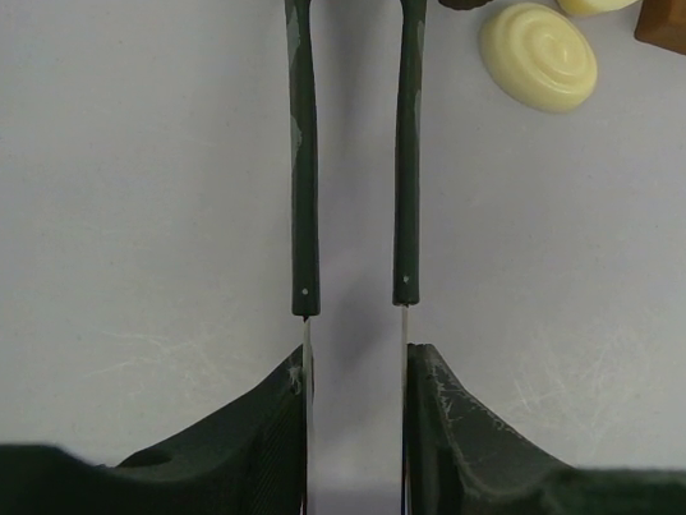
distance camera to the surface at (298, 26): 6 inches
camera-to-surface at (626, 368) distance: 7 inches
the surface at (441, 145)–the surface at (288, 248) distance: 2 inches
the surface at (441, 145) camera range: 7 inches
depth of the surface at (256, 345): 7 inches
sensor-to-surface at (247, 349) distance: 7 inches
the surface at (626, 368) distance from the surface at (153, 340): 6 inches
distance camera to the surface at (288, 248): 7 inches
